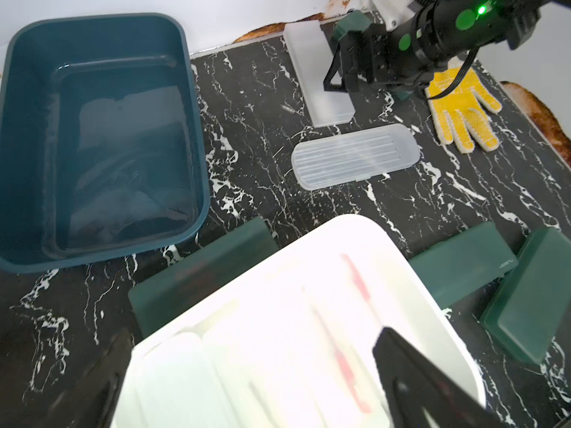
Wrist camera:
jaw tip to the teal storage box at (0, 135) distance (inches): 15.9
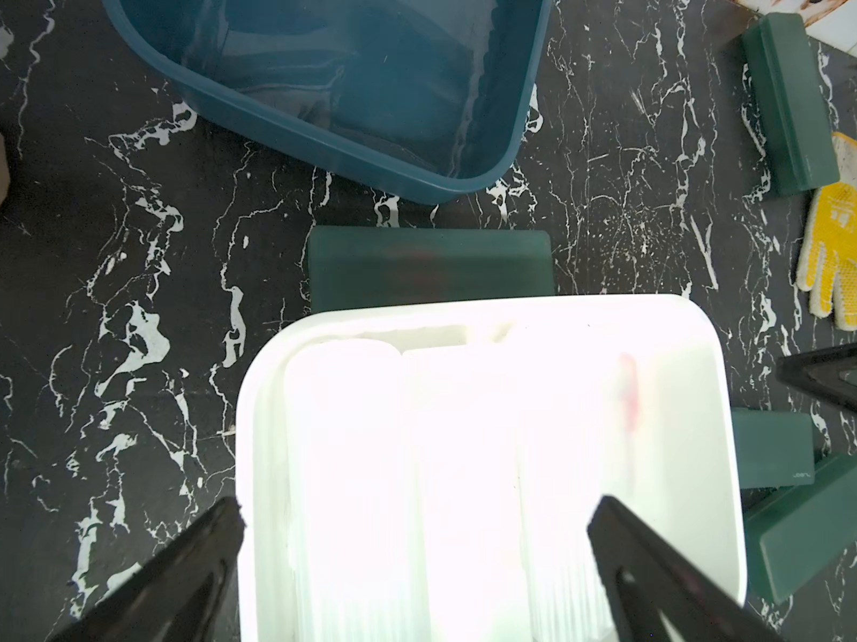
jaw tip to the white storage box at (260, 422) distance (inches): 5.0
